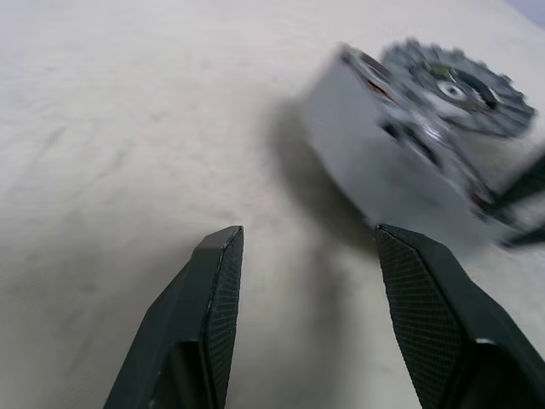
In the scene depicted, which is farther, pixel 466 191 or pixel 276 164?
pixel 276 164

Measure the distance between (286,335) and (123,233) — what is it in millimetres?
61

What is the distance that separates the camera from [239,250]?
0.106 meters

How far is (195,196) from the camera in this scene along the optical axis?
0.125 m

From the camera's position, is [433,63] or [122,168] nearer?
[122,168]

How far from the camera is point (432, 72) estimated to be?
15.6 cm

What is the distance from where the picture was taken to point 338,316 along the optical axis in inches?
4.32

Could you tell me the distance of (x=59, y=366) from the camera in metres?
0.081

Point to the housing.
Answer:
[461,85]

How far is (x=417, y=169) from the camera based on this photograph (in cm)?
10.1

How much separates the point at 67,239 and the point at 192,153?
0.179 feet

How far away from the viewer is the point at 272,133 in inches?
6.01

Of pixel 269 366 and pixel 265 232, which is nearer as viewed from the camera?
pixel 269 366

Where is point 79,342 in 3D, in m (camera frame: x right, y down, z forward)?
(-0.050, 0.035, 0.086)

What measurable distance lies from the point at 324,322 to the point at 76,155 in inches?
4.10

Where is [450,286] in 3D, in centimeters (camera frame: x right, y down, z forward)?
(3.4, 1.6, 6.5)

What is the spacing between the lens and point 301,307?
108 millimetres

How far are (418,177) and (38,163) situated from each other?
4.95 inches
